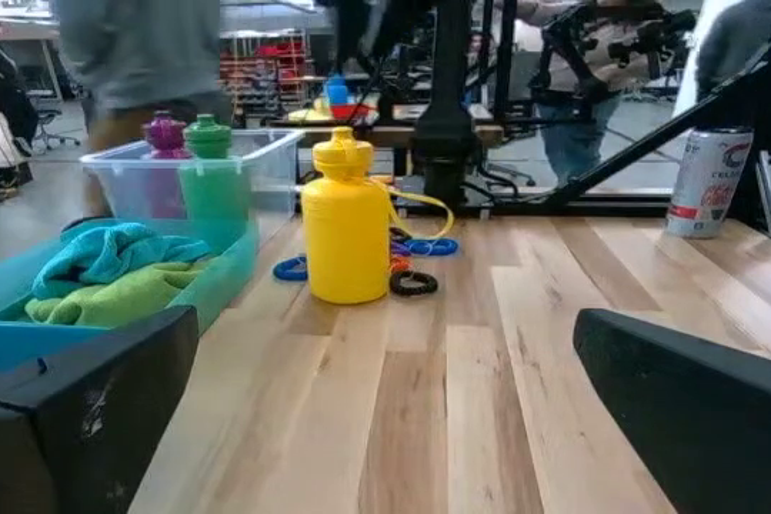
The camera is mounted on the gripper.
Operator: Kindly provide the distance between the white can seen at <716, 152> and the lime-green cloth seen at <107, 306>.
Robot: approx. 29.6 inches
